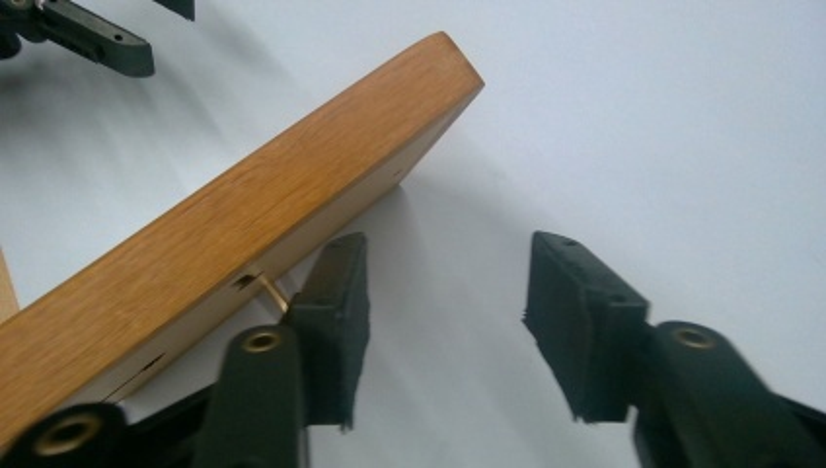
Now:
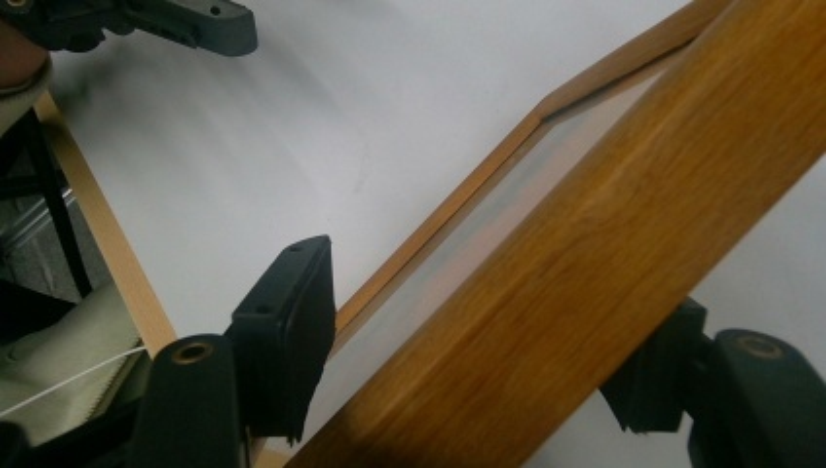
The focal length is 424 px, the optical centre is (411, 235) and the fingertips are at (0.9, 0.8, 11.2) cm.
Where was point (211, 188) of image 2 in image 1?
[96, 194]
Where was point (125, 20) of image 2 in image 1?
[39, 31]
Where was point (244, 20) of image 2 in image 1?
[143, 49]
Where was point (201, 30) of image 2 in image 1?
[104, 50]
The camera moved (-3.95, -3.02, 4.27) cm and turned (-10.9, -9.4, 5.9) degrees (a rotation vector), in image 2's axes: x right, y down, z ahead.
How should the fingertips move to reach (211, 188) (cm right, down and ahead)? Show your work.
In image 1: (96, 194)
Lens distortion: small
With the camera's turn undone = (96, 194) rotated by (10.9, 9.4, -5.9) degrees = (180, 146)
Parallax in y = 146 - 188 = -42 px
Pixels from centre = 146 - 235 = -89 px
Depth = (focal length · move down - pixels from centre · move ahead) / parallax = (424 · (-3.02) - (-89) · 4.27) / (-42) = (-1280.48 - (-380.03)) / (-42) = -900.45 / (-42) = 21.4 cm
Right of the camera = (x - centre x) · depth / focal length = (211 - 411) · 21.4 / 424 = -10.1 cm
Down from the camera = (y - centre y) · depth / focal length = (188 - 235) · 21.4 / 424 = -2.4 cm
From the fingertips = (right, down, depth) - fingertips = (-10.1, -2.4, 21.4) - (0.9, 0.8, 11.2) = (-11.0, -3.2, 10.2) cm
Between the fingers? no
